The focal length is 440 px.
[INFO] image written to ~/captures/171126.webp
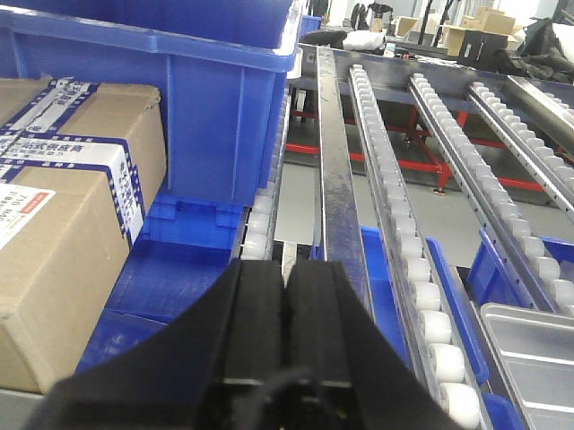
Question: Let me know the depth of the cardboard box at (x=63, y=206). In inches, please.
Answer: 10.6 inches.

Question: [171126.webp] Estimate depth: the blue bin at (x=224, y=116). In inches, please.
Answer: 16.3 inches.

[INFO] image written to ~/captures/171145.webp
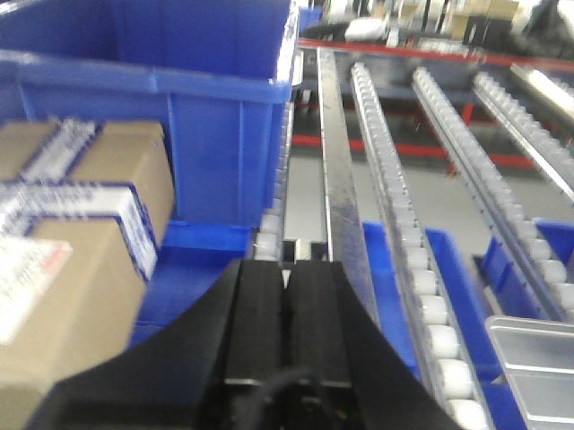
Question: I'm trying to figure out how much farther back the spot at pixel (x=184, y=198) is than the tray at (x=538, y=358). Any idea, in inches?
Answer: 3.4 inches.

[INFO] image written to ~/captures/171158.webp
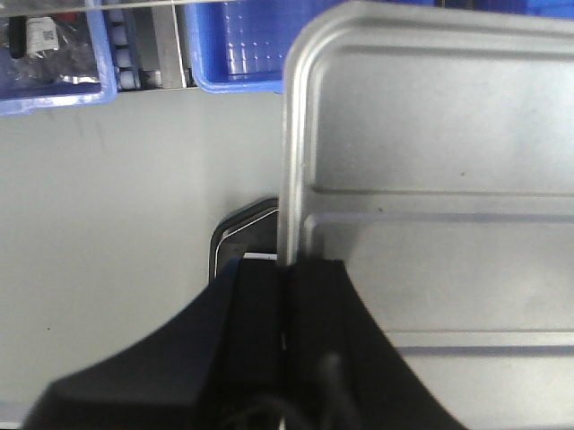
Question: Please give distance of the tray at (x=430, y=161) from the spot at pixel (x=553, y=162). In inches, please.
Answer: 1.5 inches.

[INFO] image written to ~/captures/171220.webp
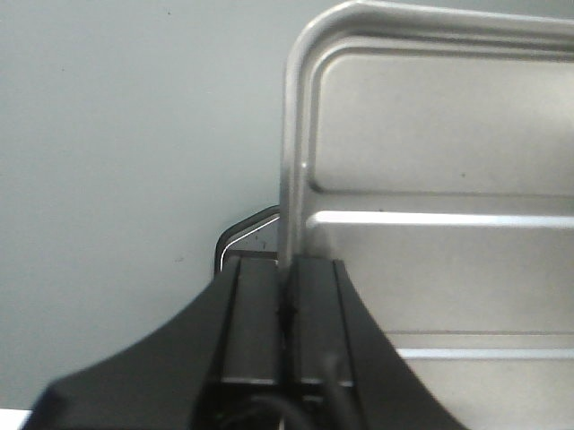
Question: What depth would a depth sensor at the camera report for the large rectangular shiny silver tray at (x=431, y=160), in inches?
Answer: 4.8 inches.

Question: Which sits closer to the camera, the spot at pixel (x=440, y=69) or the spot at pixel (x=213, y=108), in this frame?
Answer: The spot at pixel (x=440, y=69).

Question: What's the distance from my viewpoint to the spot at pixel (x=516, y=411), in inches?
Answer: 6.3 inches.

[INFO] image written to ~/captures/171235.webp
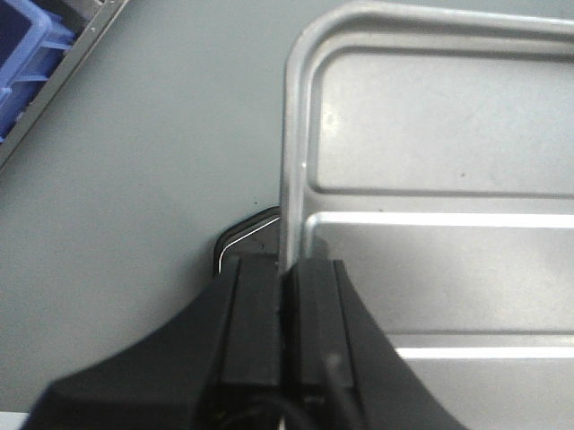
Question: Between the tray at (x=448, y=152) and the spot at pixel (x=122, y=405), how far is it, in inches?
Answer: 4.4 inches.

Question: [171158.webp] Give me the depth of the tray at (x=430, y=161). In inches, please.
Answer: 4.8 inches.

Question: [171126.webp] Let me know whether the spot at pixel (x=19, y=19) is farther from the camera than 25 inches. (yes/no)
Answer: No.

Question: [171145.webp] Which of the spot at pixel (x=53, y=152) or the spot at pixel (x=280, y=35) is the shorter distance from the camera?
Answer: The spot at pixel (x=53, y=152).

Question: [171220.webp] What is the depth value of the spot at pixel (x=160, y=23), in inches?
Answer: 35.2 inches.

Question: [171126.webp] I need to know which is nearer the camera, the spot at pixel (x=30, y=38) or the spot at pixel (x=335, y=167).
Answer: The spot at pixel (x=30, y=38).

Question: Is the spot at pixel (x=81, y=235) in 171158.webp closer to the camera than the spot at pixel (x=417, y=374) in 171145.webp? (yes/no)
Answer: No.

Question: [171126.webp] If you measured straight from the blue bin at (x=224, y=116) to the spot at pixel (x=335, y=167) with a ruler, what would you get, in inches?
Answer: 7.0 inches.

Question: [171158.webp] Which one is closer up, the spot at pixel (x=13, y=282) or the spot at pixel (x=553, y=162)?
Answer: The spot at pixel (x=553, y=162).

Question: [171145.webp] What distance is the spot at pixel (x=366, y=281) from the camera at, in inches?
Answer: 16.2 inches.

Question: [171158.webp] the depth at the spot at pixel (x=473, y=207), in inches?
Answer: 5.0 inches.

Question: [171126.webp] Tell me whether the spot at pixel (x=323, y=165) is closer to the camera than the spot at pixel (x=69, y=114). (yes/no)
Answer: No.

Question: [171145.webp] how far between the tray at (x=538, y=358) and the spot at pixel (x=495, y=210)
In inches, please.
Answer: 11.2 inches.

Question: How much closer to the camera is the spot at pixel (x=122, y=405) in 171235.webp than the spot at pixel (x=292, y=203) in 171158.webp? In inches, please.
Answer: 2.5 inches.

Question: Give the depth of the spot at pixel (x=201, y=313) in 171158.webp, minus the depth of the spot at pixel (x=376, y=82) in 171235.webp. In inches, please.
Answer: -1.5 inches.

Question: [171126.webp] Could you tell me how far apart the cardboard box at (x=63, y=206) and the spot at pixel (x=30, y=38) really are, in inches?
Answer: 7.7 inches.

